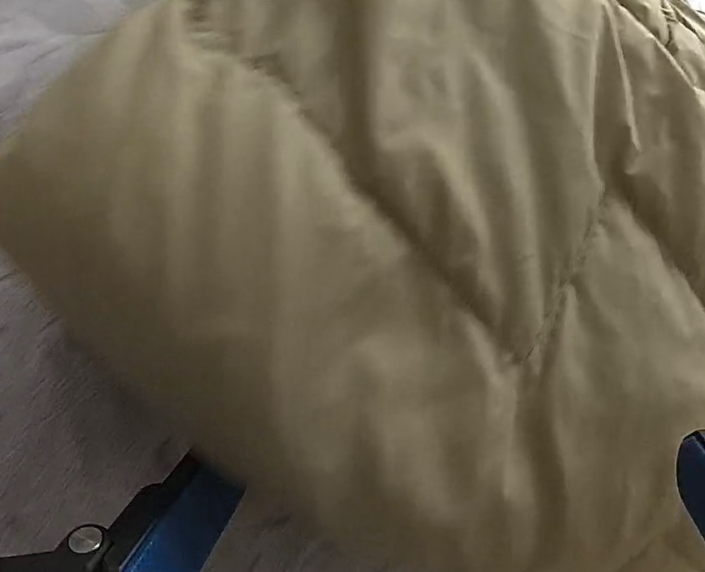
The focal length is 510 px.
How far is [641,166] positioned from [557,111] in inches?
1.33

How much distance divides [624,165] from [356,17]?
7.8cm

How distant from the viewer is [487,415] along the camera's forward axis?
0.328 feet

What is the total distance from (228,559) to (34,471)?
2.07 inches

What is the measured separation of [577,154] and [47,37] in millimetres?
140

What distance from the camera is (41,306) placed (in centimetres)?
10.4

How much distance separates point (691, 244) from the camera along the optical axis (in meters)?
0.125

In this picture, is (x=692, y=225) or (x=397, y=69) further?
(x=692, y=225)

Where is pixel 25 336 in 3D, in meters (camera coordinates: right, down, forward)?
(-0.075, 0.011, 0.100)

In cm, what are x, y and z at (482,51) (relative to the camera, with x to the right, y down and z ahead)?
(2.7, -5.2, 10.2)

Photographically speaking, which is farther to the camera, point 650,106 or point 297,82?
point 650,106

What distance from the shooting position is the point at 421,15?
97mm

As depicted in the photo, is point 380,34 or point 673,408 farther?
point 673,408

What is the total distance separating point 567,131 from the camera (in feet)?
0.352

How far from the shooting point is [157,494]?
0.277ft

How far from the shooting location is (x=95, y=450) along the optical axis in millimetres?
105

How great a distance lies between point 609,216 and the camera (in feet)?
0.388

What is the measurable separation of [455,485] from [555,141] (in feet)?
0.256

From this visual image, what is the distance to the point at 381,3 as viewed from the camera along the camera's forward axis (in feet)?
0.303

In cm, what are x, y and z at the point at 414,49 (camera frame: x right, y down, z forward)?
(1.1, -4.7, 9.6)

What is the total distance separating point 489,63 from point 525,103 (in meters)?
0.012
